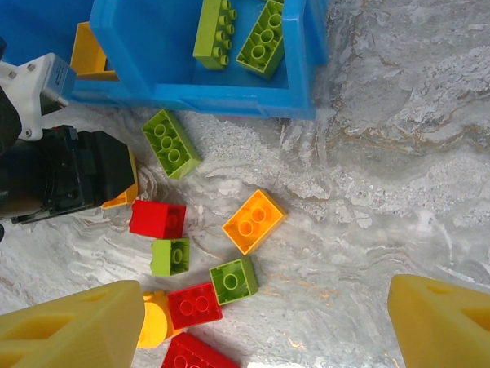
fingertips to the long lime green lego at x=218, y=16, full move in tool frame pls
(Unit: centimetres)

4.1 centimetres left, 7.7 centimetres up, 25.8 centimetres forward

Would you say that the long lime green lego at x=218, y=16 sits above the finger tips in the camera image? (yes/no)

Yes

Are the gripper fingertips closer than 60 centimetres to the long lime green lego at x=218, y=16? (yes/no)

Yes

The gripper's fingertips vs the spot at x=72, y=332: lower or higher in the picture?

Higher

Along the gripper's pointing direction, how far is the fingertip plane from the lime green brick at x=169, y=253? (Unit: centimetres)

15.4 centimetres

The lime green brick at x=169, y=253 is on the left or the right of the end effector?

Left

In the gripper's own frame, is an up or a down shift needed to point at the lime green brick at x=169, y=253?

Down

